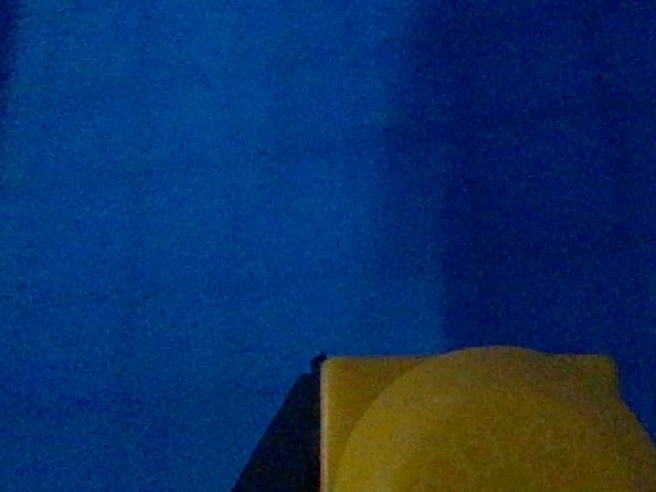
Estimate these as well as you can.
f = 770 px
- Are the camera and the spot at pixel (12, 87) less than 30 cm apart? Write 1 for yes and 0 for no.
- 1
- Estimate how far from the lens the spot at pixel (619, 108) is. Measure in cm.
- Somewhere near 19.0 cm.
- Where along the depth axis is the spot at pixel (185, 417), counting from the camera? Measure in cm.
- Maybe 19.0 cm.
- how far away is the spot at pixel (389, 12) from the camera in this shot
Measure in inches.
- The camera is 8.6 in from the spot at pixel (389, 12).
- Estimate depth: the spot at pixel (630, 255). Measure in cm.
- It's 17.6 cm away.
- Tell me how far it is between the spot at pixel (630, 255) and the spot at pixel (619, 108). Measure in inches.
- My estimate is 1.6 in.
